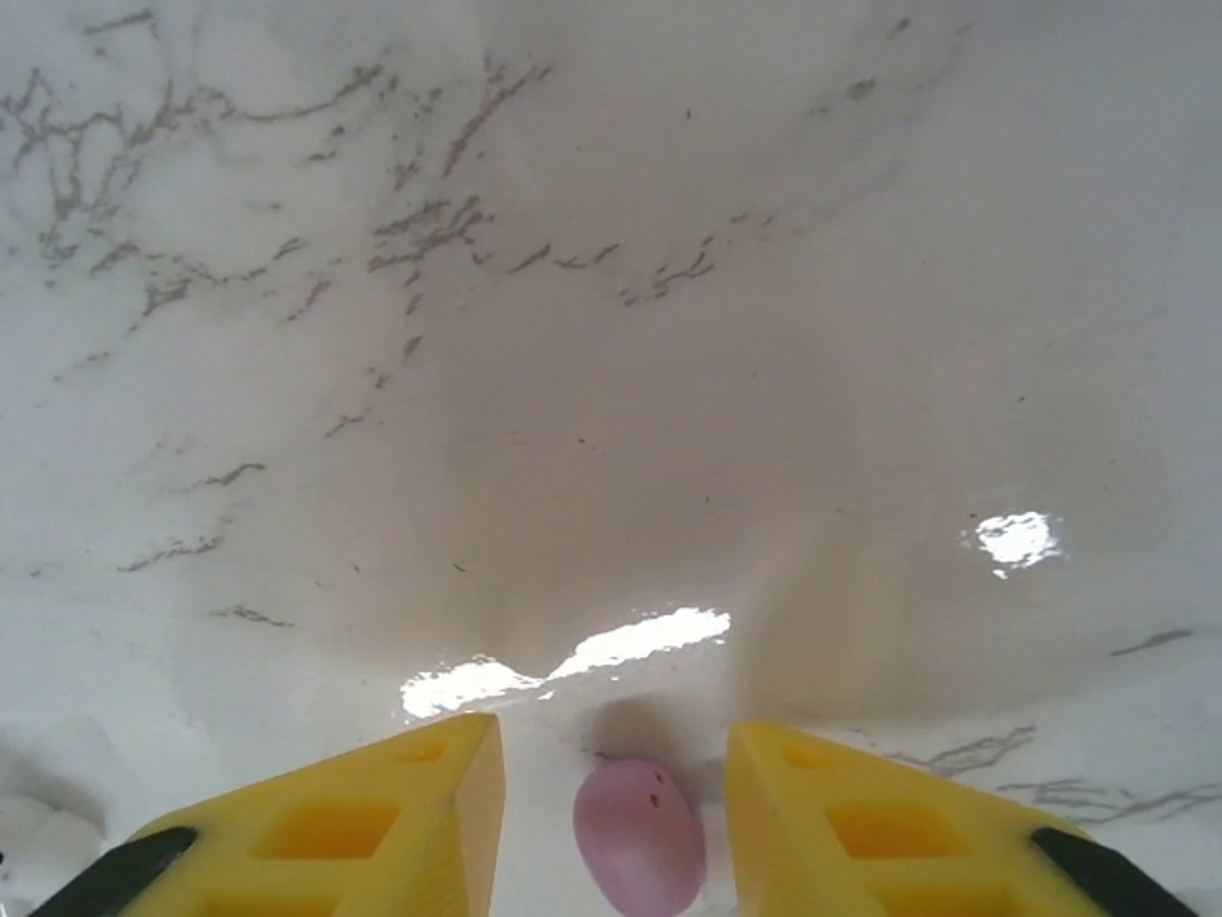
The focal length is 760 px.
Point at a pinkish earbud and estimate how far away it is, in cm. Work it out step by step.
Location: (640, 862)
Edges: (588, 869), (691, 810)
Size in pixels = √((691 - 588)² + (869 - 810)²) = 119 px
Real size ≈ 1.5 cm
Depth = focal length × real size / size in pixels = 760 × 1.5 / 119 = 9.6 cm
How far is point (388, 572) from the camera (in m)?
0.098
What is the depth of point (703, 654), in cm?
9.6
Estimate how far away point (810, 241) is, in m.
0.076
